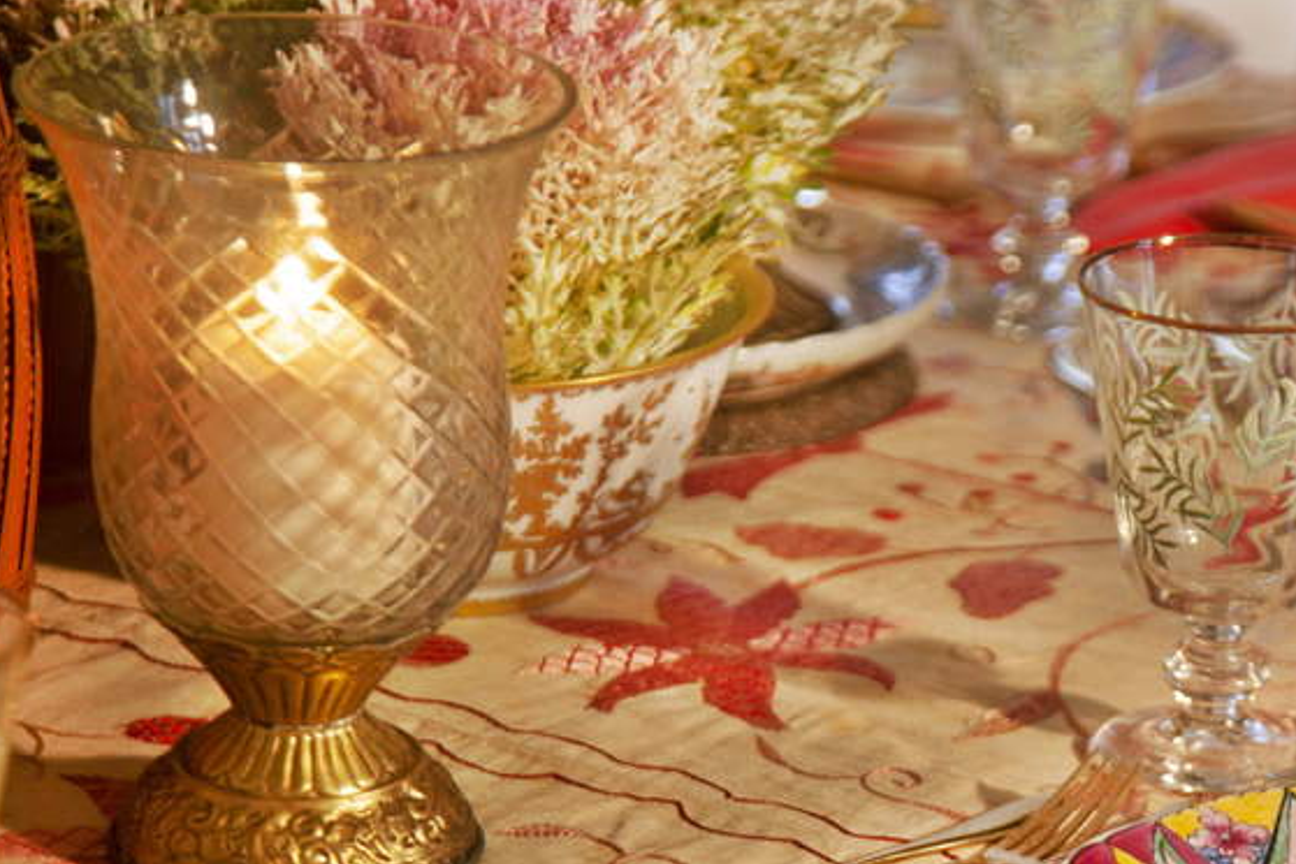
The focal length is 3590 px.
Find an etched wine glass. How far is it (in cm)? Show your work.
Pixel: (1227, 471)
Edges: (1213, 791), (1241, 239)
Size in pixels = √((1241 - 1213)² + (791 - 239)²) = 553 px
Real size ≈ 15.4 cm
Depth = focal length × real size / size in pixels = 3590 × 15.4 / 553 = 100.0 cm
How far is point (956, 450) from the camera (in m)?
1.268
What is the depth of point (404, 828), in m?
0.927
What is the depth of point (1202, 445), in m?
0.983
